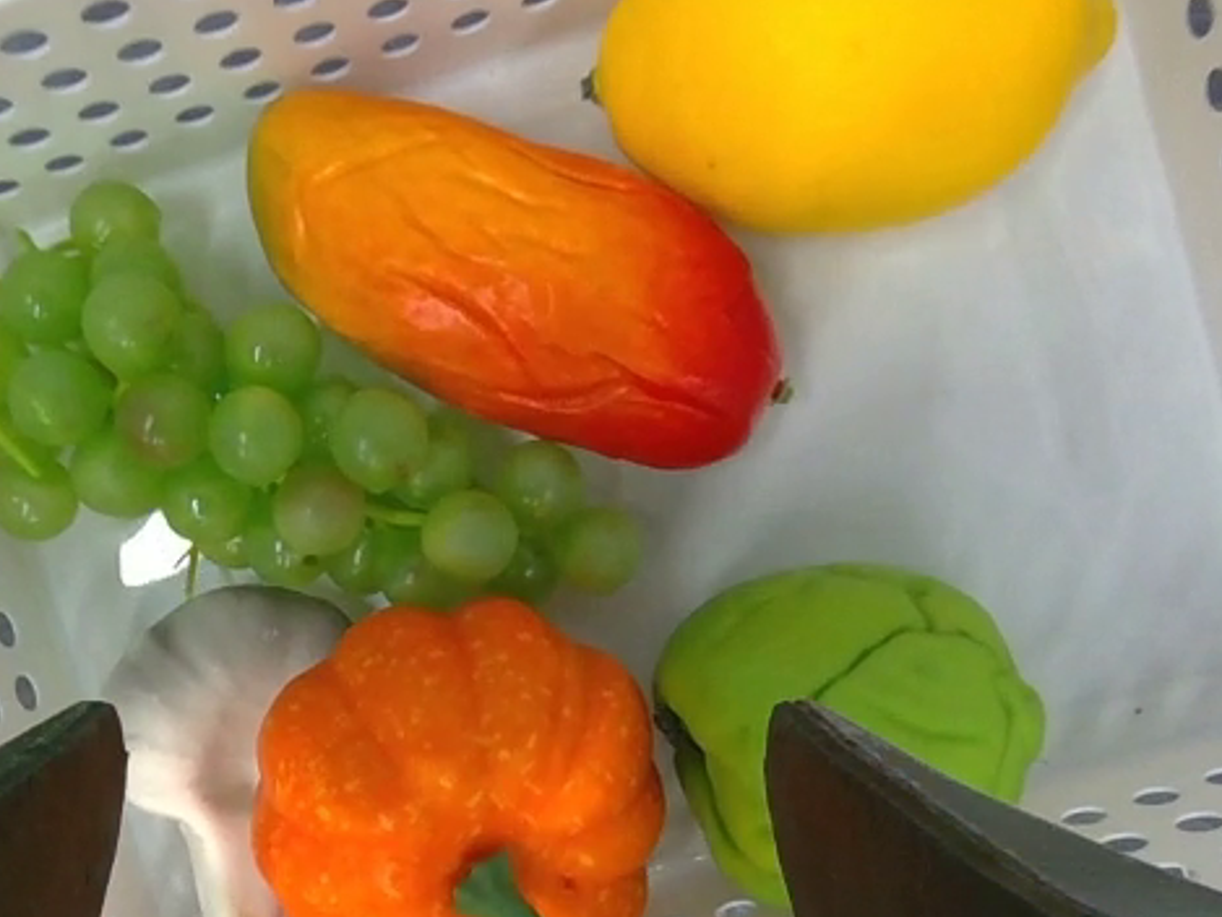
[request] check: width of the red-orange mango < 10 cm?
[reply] Yes
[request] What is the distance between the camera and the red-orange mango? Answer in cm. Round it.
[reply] I'd estimate 20 cm.
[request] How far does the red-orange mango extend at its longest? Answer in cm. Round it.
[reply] About 11 cm, I think.
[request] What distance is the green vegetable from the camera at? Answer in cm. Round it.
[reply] It's 20 cm away.
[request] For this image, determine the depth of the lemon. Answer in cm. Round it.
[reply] Close to 19 cm.
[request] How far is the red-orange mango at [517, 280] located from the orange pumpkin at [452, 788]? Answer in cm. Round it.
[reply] Close to 9 cm.
